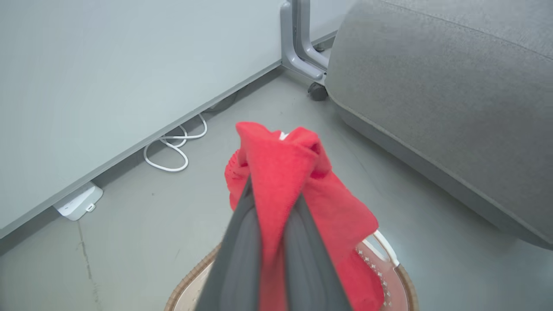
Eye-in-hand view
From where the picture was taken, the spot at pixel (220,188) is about 528 mm away.
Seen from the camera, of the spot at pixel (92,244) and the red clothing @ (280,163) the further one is the spot at pixel (92,244).
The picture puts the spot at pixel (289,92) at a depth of 724 mm.
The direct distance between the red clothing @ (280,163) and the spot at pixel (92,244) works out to 612 mm.
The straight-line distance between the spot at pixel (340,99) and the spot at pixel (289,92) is 261 mm.
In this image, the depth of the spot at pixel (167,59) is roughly 458 mm.
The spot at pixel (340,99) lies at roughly 500 mm from the camera.
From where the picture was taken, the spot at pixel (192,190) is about 529 mm away.
